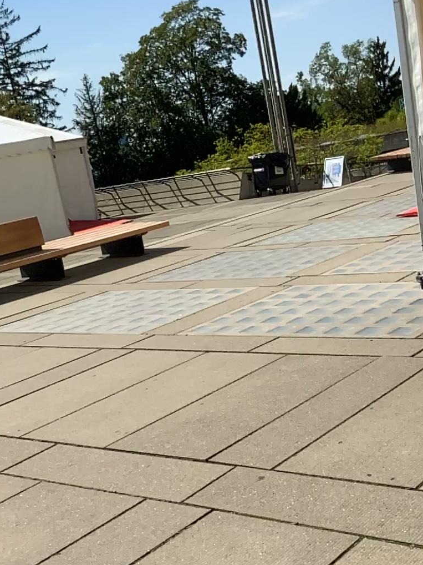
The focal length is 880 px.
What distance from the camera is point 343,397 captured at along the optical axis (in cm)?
476

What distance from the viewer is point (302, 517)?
135 inches

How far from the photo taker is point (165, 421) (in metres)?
4.96

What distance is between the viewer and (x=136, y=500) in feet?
12.8

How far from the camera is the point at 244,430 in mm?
4565
